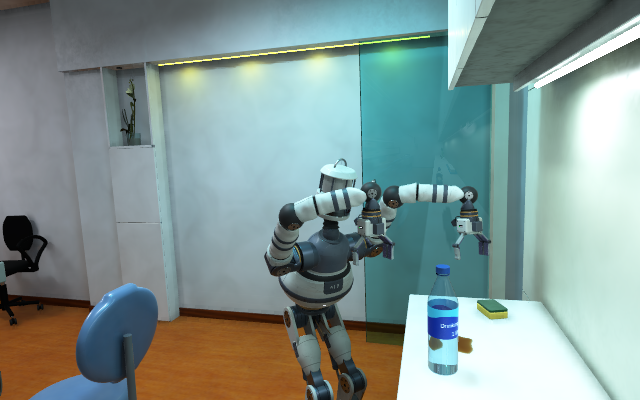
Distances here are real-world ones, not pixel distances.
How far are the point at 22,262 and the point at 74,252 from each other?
1.388 ft

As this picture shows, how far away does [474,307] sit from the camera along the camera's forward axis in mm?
1429

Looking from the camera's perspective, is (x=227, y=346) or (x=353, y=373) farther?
(x=227, y=346)

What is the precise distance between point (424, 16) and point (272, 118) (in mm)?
1263

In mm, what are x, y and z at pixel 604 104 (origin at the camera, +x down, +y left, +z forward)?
(-224, -666, 938)

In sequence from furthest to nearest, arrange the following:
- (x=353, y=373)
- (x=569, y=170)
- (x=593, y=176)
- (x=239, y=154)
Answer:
(x=239, y=154)
(x=353, y=373)
(x=569, y=170)
(x=593, y=176)

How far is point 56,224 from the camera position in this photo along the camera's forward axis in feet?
12.22

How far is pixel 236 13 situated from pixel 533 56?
240.2cm

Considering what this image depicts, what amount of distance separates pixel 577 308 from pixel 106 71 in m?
3.50

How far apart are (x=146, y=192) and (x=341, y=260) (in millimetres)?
2219

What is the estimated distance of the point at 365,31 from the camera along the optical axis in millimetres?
2634

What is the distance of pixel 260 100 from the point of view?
3047mm

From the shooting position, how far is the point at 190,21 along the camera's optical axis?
9.651 feet

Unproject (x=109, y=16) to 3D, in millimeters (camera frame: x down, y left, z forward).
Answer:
(-1424, 1634, 3110)

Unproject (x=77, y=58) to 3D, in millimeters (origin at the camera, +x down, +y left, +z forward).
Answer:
(-1143, 1959, 3237)

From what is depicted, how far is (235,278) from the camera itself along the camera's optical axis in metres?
3.31

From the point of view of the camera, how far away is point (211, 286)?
3.38 m

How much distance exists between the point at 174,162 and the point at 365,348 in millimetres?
2097

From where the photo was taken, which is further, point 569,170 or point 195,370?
point 195,370

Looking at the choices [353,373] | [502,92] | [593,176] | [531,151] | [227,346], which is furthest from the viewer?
[227,346]

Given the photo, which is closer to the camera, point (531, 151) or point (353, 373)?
point (531, 151)

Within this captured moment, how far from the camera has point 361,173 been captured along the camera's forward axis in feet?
9.59

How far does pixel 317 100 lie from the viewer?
9.627 feet
